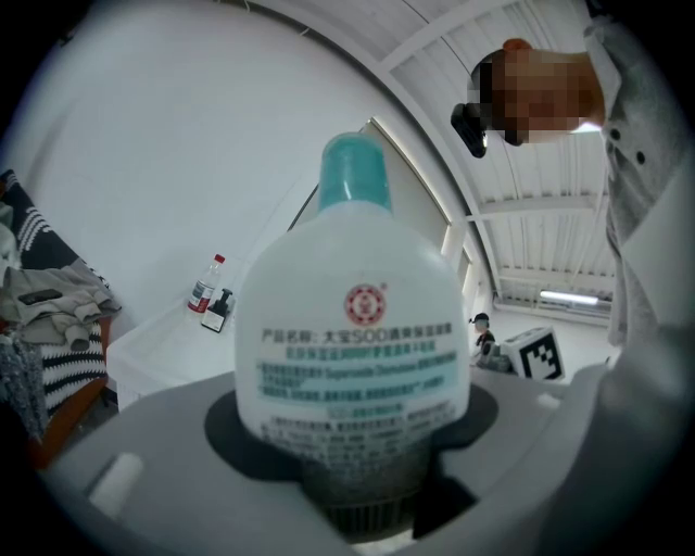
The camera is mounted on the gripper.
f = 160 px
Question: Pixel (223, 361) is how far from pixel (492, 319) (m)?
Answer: 5.002 m.

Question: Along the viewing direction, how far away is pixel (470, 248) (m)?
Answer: 2.171 m.

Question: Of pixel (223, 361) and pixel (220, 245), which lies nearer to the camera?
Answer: Pixel (223, 361).

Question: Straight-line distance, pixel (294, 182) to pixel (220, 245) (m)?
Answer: 0.451 m.

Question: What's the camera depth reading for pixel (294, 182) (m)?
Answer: 0.720 m.

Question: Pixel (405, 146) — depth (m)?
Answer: 1.259 m.

